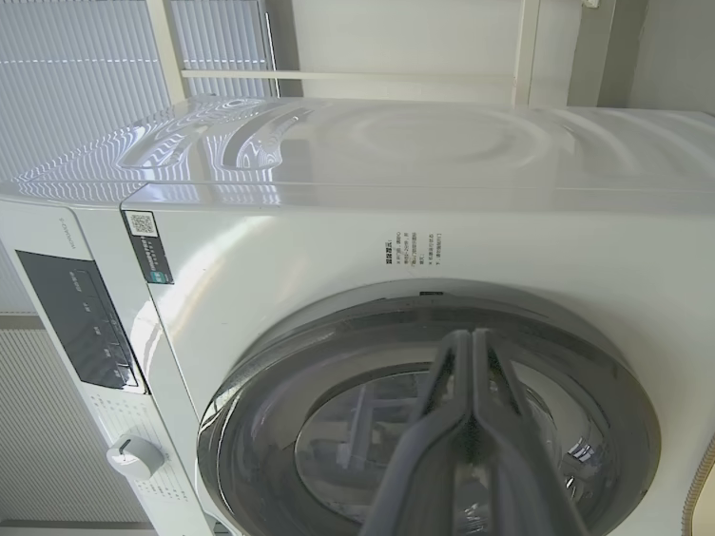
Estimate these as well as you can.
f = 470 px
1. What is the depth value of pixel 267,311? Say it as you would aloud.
Four hundred five millimetres
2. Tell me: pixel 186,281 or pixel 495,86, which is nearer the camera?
Pixel 186,281
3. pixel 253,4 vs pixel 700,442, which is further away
Pixel 253,4
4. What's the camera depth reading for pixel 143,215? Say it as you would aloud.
Three hundred seventy-eight millimetres
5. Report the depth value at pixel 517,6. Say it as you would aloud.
Nine hundred eighty-two millimetres
